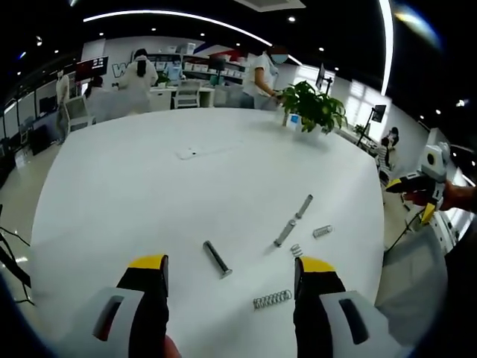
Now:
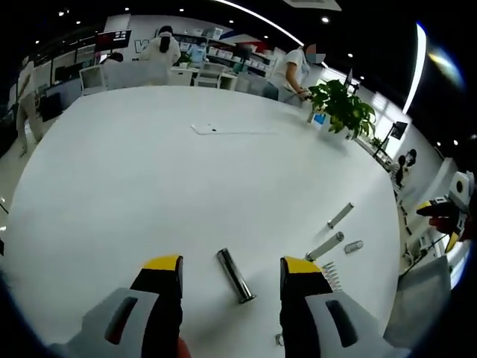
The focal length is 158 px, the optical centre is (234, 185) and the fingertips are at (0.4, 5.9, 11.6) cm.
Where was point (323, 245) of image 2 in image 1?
[283, 231]
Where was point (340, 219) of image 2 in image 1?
[305, 209]
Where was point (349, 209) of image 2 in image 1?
[310, 199]
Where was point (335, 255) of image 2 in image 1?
[302, 239]
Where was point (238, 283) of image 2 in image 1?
[221, 264]
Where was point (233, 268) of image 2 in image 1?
[215, 253]
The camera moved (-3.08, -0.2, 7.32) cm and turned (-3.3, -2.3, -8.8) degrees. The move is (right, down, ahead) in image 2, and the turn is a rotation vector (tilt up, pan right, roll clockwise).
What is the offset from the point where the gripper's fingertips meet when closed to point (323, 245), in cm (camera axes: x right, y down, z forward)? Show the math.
In image 1: (283, 231)
Lens distortion: too large to triangulate
Depth ≈ 15.5 cm
Right of the camera ≈ 10.4 cm
Down from the camera ≈ 7.0 cm
Offset = (right, down, depth) - fingertips = (10.4, 7.0, 15.5) - (0.4, 5.9, 11.6) = (10.0, 1.1, 3.9) cm
Between the fingers? no
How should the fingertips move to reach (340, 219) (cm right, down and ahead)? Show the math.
In image 1: (305, 209)
Lens distortion: too large to triangulate
Depth ≈ 21.5 cm
Right of the camera ≈ 17.5 cm
Down from the camera ≈ 5.6 cm
Offset = (right, down, depth) - fingertips = (17.5, 5.6, 21.5) - (0.4, 5.9, 11.6) = (17.1, -0.3, 9.9) cm
Between the fingers? no
